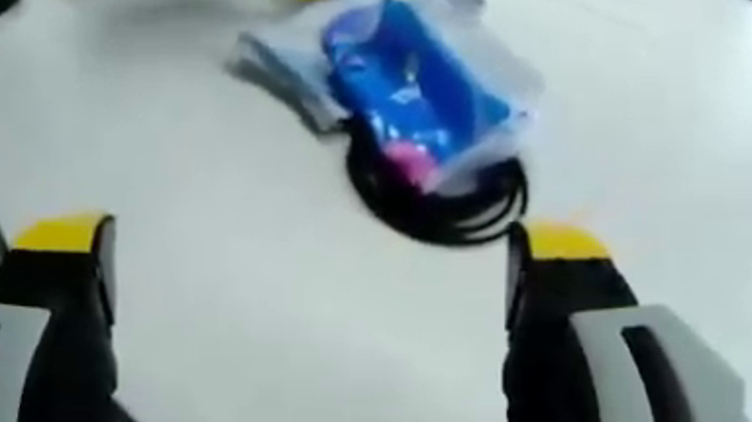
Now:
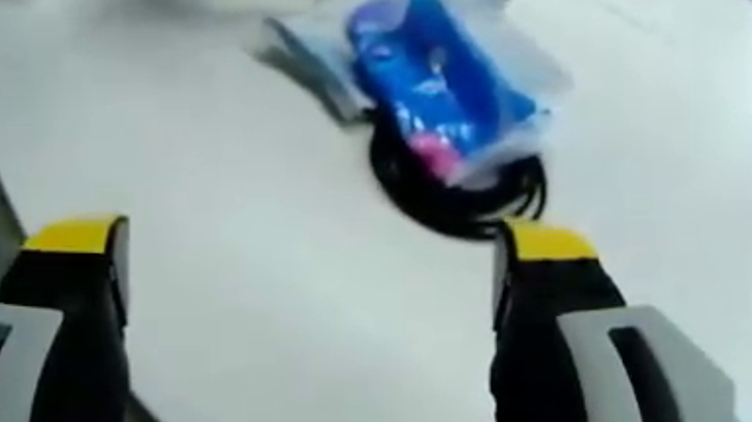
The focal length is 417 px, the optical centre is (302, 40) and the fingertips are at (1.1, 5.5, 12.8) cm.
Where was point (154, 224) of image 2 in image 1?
[138, 236]
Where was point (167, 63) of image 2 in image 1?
[149, 79]
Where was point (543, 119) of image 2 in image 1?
[518, 122]
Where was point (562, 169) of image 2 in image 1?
[542, 170]
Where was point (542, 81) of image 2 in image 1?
[517, 85]
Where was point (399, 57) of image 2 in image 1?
[373, 67]
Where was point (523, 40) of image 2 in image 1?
[497, 45]
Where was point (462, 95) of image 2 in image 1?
[437, 102]
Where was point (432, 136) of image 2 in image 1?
[408, 144]
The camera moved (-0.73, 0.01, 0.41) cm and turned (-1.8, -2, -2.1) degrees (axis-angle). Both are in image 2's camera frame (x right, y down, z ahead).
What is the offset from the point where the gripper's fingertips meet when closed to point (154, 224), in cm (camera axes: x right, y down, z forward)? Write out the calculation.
In image 1: (138, 236)
Lens distortion: too large to triangulate
Depth ≈ 19.2 cm
Right of the camera ≈ -7.7 cm
Down from the camera ≈ 9.6 cm
From the fingertips = (right, down, depth) − fingertips = (-7.7, 9.6, 19.2) − (1.1, 5.5, 12.8) = (-8.8, 4.1, 6.4) cm
Is that point where the fingertips would close? no
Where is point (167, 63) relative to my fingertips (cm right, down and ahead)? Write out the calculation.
In image 1: (149, 79)
Lens distortion: small
Without the rotation = (149, 79) rotated by (1.8, 2, 2.1) degrees = (165, 60)
Disparity in y = 60 − 63 = -3 px, too small to triangulate
Depth ≈ 29.9 cm
Right of the camera ≈ -10.0 cm
Down from the camera ≈ 1.7 cm
From the fingertips = (right, down, depth) − fingertips = (-10.0, 1.7, 29.9) − (1.1, 5.5, 12.8) = (-11.1, -3.8, 17.1) cm
Is that point where the fingertips would close? no
